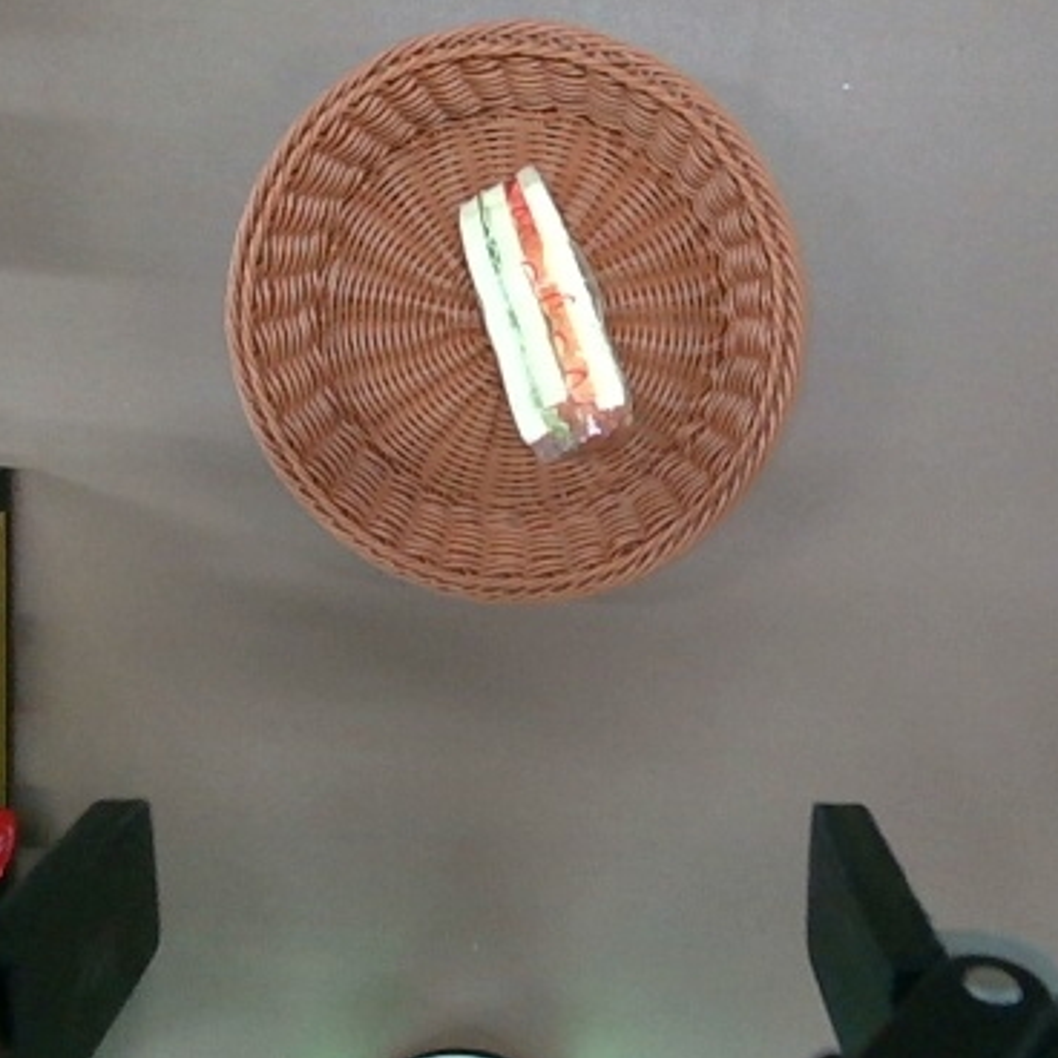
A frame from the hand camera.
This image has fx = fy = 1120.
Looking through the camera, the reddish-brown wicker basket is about 24.2 inches away.
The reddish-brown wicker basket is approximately 11.4 inches in width.
